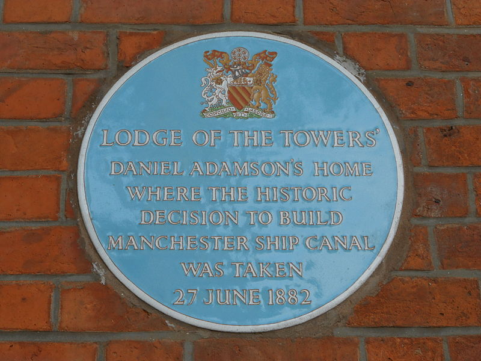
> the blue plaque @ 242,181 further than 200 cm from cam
no
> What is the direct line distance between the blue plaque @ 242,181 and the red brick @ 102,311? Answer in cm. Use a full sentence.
Measured point to point, the blue plaque @ 242,181 and the red brick @ 102,311 are 28.7 cm apart.
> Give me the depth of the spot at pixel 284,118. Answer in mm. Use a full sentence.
In this image, the depth of the spot at pixel 284,118 is roughly 1207 mm.
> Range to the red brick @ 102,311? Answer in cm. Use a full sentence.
The distance between the lens and the red brick @ 102,311 is 114.4 cm.
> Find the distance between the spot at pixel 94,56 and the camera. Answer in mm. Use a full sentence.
The depth of the spot at pixel 94,56 is 1235 mm.
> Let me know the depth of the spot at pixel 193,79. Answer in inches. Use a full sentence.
The spot at pixel 193,79 appears at a camera distance of 48.1 in.
